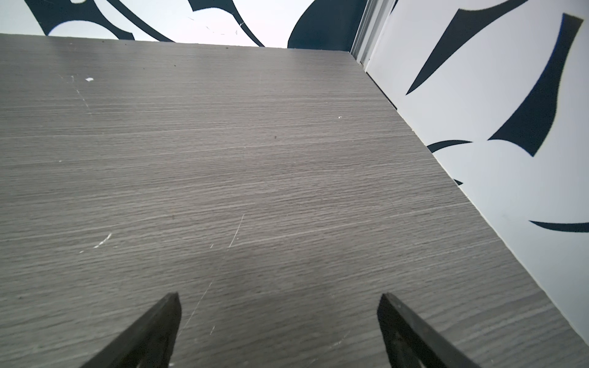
<question>How far from the camera would you say the spot at pixel (510, 52) is in millimetres? No need to be exact. Digits only.</question>
<answer>233</answer>
<question>how far apart the spot at pixel (275, 178) and the spot at pixel (75, 128)
Answer in millimetres. No need to be exact. Digits only.</question>
<answer>203</answer>
<question>Say whether the spot at pixel (516, 174) is located less than 500 millimeters from the camera that shot this.</question>
<answer>yes</answer>
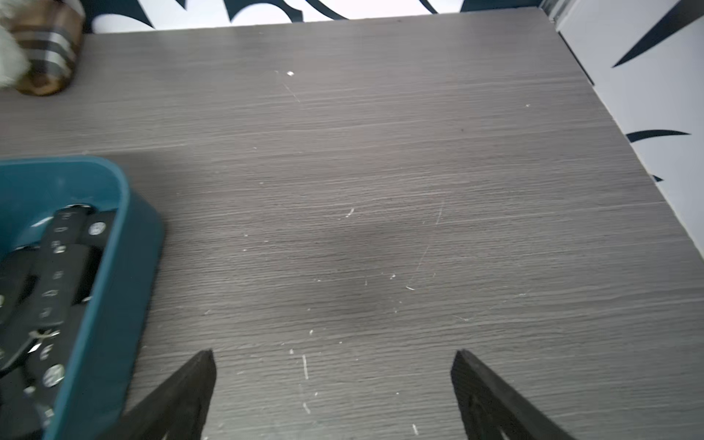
<question>How far from the camera would you say the spot at pixel (599, 97) is in millimetres? No need to be exact. Digits only.</question>
<answer>312</answer>
<question>how far apart the spot at pixel (241, 328) and the spot at pixel (456, 226)
Answer in millimetres. No need to be exact. Digits only.</question>
<answer>220</answer>
<question>Say whether the spot at pixel (456, 226) is located less than 100 millimeters from the camera that shot this.</question>
<answer>no</answer>
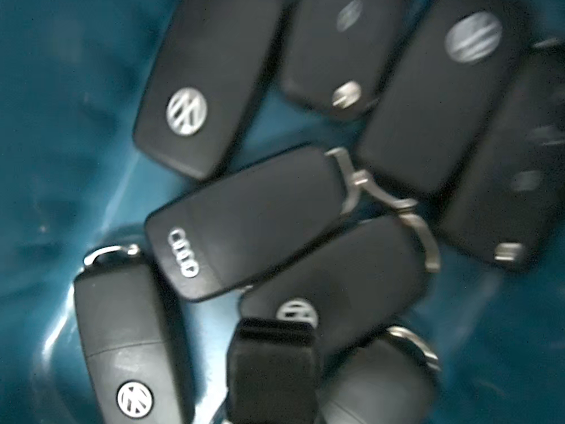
<question>How far from the camera would you say the spot at pixel (266, 212) is in millimetres? No need to be exact. Digits only.</question>
<answer>116</answer>
<question>how far apart the spot at pixel (507, 0) and the spot at pixel (333, 210)
Answer in millimetres. No need to be exact. Digits only.</question>
<answer>72</answer>
<question>Say whether the spot at pixel (293, 85) is located less than 220 millimeters from the camera that shot this.</question>
<answer>yes</answer>
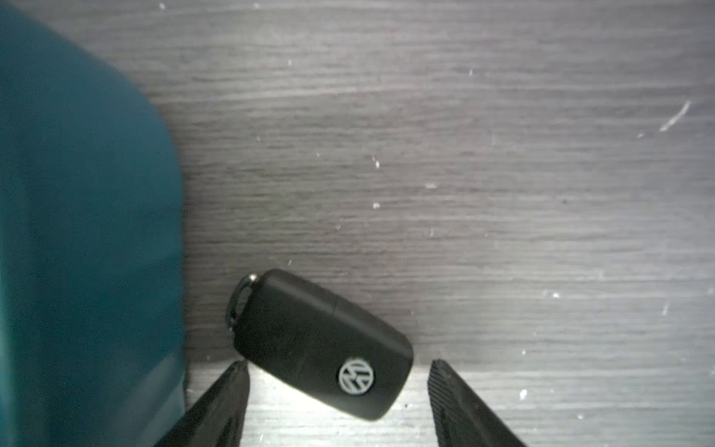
<question>How far from the camera would you say the spot at pixel (589, 366) is in millimetres? No need to be exact. Digits only.</question>
<answer>109</answer>
<question>how far apart the spot at pixel (402, 302) and the spot at pixel (211, 120)
Answer in millimetres. No need to be exact. Digits only.</question>
<answer>98</answer>
<question>Say whether the spot at pixel (492, 301) is located less than 200 millimeters from the camera that shot this.</question>
<answer>yes</answer>
